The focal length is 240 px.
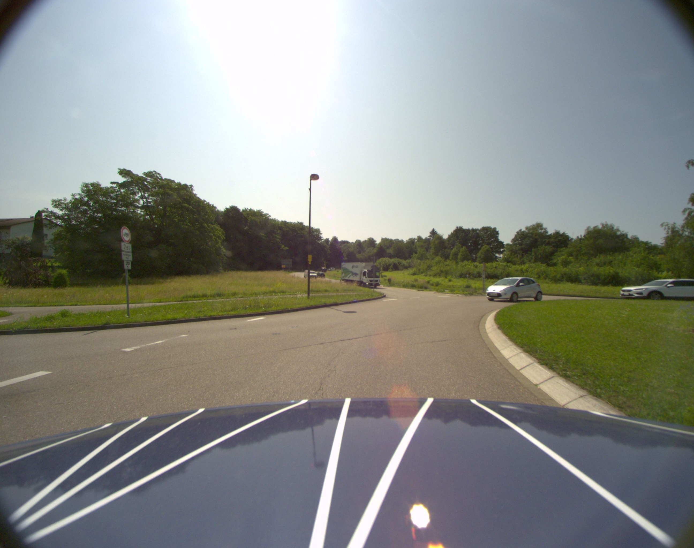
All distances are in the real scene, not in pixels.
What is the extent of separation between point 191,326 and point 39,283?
37.5 meters

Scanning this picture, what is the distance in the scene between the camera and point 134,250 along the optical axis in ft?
137

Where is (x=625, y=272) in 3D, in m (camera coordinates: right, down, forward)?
(37.16, -0.53, 32.70)

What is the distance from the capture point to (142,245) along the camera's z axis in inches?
1750

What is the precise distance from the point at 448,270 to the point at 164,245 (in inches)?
2106

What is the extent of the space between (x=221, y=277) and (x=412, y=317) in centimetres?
3774

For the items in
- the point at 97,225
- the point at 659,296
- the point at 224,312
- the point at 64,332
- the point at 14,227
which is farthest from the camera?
the point at 14,227

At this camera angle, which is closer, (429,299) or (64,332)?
(64,332)

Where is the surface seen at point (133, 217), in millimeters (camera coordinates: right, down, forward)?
(-36750, -10039, 41695)

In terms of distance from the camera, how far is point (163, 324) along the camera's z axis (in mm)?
8380

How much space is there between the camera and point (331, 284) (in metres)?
29.7

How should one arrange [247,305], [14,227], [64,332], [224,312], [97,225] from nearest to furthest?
1. [64,332]
2. [224,312]
3. [247,305]
4. [97,225]
5. [14,227]

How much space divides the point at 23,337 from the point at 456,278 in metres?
47.8

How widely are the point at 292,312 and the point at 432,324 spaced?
6.18 metres

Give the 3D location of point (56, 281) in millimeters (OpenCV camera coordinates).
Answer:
(-33364, 548, 27885)

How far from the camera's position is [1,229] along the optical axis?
55.2 metres

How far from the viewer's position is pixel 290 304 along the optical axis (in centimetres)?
1268

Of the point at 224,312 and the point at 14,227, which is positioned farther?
the point at 14,227

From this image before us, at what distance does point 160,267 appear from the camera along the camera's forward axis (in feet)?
139

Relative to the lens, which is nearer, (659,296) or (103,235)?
(659,296)

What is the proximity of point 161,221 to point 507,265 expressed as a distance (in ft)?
231

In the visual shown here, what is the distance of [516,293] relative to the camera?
14.3 m

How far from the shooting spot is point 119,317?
30.7 ft
